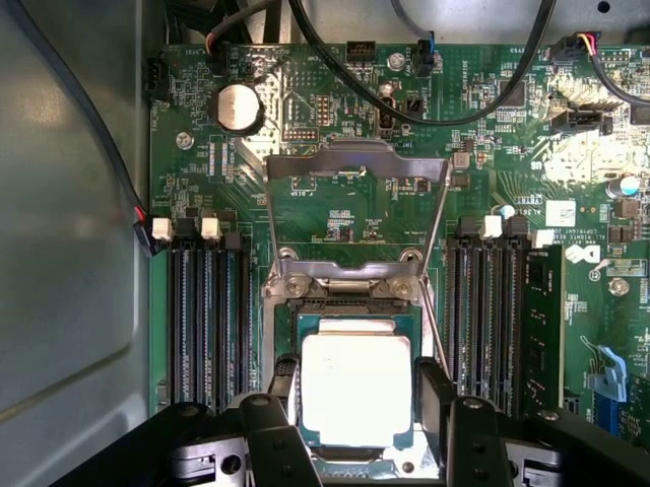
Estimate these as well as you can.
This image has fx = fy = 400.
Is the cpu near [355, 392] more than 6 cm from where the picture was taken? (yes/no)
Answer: Yes.
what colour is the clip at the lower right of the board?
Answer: It's light blue.
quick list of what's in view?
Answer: A circuit board with a processor, an open metal retention frame, memory slots, a coin cell battery, some cables and the gripper's jaws.
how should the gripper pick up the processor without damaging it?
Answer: Hold it lightly by its edges and lift it straight up, keeping clear of the contacts underneath.
